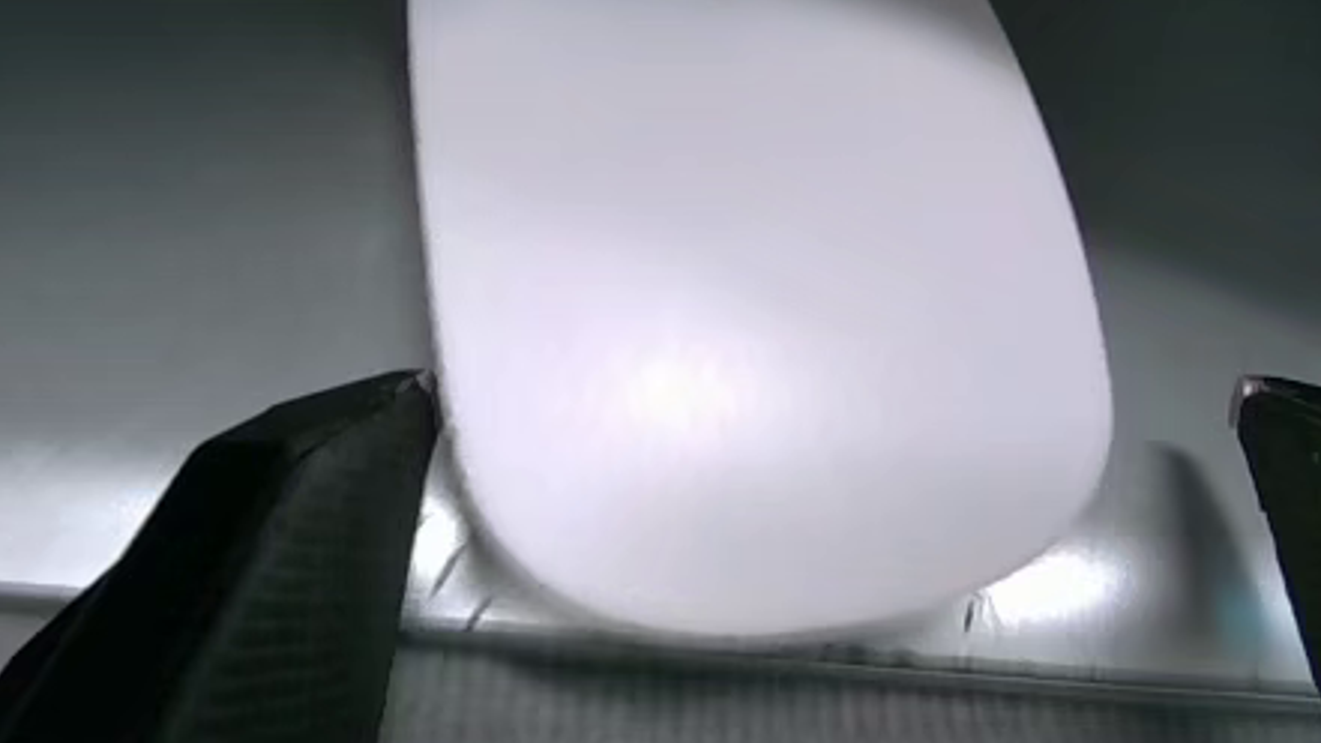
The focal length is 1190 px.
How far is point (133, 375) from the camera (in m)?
0.10
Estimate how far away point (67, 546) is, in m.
0.09
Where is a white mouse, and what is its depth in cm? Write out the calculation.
Pixel: (735, 235)
Opposite edges: (423, 245), (1060, 178)
Span in the image = √((1060 − 423)² + (245 − 178)²) = 641 px
True span ≈ 5.9 cm
Distance = focal length × true span ÷ span in the image = 1190 × 5.9 ÷ 641 = 11.0 cm
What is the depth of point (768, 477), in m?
0.09
